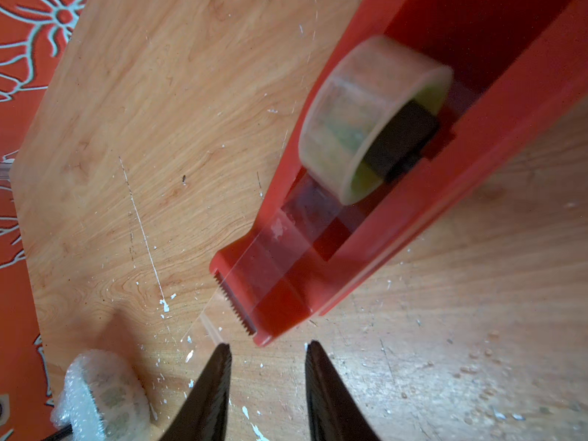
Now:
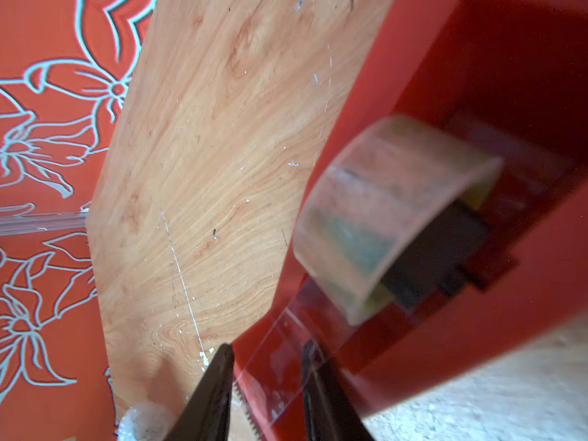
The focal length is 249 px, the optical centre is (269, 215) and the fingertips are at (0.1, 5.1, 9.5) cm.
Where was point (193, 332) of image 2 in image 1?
[153, 282]
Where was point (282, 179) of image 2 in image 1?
[261, 125]
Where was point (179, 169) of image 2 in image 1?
[145, 113]
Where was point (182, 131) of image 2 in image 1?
[150, 71]
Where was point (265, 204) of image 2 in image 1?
[242, 149]
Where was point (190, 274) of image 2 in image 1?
[153, 223]
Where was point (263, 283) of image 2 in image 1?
[234, 225]
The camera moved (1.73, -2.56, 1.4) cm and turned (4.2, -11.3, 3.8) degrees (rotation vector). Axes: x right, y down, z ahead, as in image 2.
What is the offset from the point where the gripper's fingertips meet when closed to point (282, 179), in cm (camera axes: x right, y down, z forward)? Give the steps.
Same point in image 1: (261, 125)
Lens distortion: small, but non-square pixels can throw off triangulation
Estimated depth ≈ 16.7 cm
Right of the camera ≈ 0.9 cm
Down from the camera ≈ -2.2 cm
From the fingertips = (right, down, depth) − fingertips = (0.9, -2.2, 16.7) − (0.1, 5.1, 9.5) = (0.8, -7.3, 7.2) cm
Between the fingers? no
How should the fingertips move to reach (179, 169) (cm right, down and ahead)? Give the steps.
Same point in image 1: (145, 113)
Lens distortion: small, but non-square pixels can throw off triangulation
Estimated depth ≈ 27.7 cm
Right of the camera ≈ -10.0 cm
Down from the camera ≈ -4.8 cm
From the fingertips = (right, down, depth) − fingertips = (-10.0, -4.8, 27.7) − (0.1, 5.1, 9.5) = (-10.1, -9.9, 18.2) cm
Between the fingers? no
